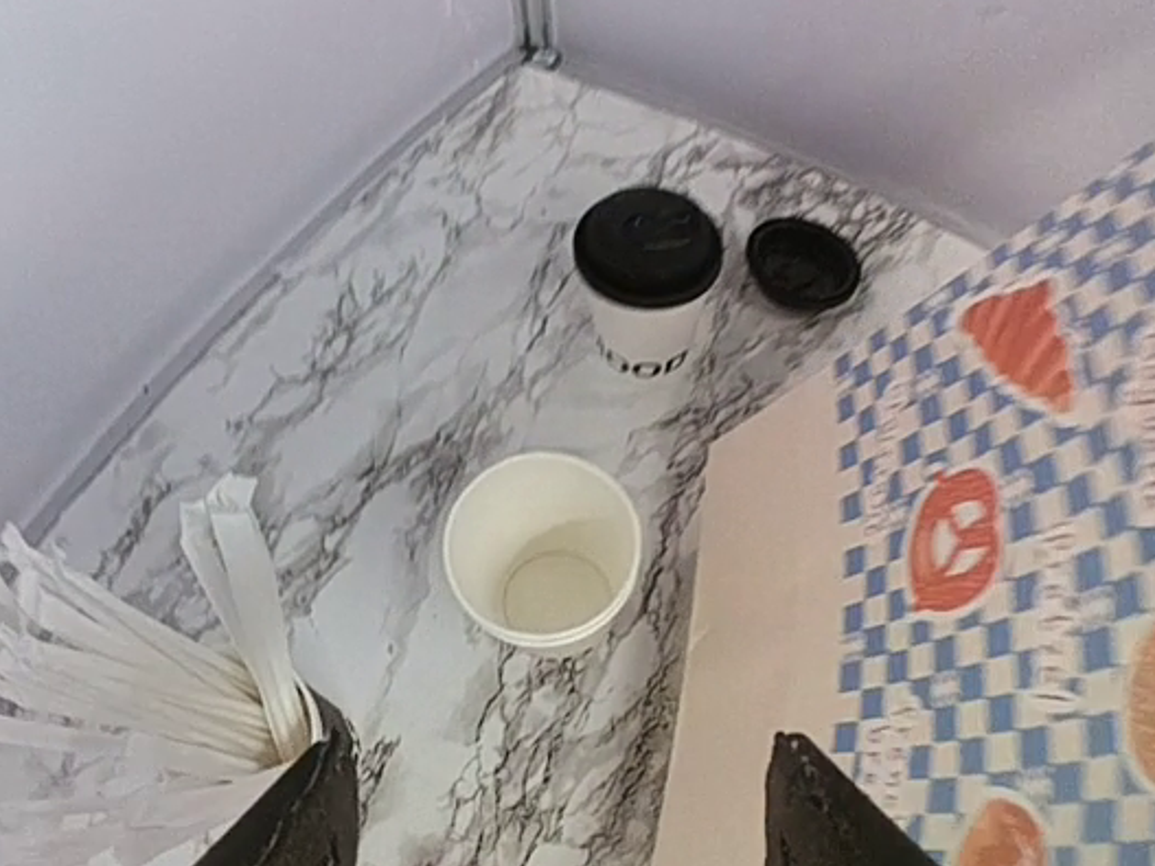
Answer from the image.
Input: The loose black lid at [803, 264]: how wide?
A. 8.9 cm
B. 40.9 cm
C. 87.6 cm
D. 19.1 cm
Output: A
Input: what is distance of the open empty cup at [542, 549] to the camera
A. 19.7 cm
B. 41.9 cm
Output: B
